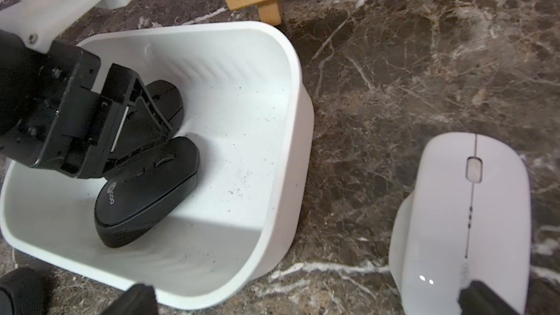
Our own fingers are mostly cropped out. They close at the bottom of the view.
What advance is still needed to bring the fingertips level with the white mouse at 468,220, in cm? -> approximately 6.2 cm
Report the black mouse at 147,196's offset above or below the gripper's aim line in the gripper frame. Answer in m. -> 0.066 m down
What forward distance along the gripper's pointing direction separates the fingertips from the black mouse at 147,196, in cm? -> approximately 12.8 cm
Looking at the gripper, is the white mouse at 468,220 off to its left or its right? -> right
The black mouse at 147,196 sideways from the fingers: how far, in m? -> 0.120 m to the left
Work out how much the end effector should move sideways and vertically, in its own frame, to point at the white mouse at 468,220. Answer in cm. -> 8.4 cm to the right; 2.6 cm down
